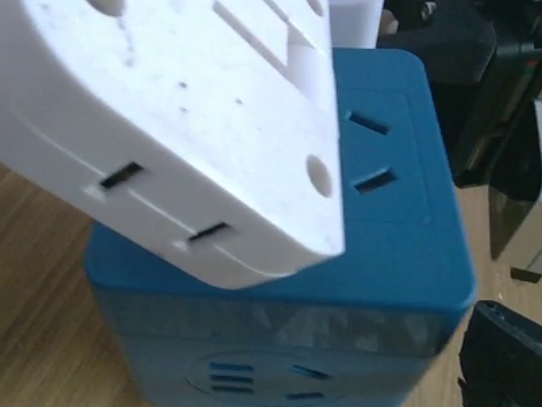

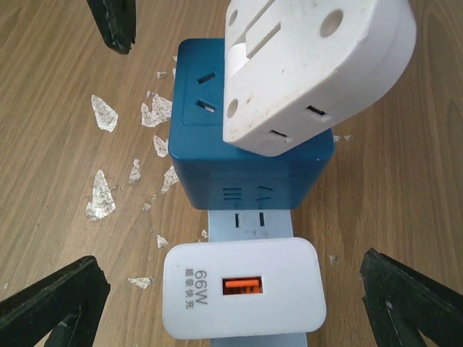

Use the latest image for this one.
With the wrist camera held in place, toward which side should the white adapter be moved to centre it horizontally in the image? left
